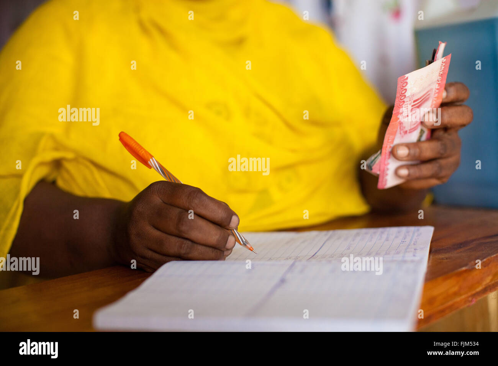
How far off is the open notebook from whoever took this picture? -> 41.3 cm
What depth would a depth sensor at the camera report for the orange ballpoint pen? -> 50.3 cm
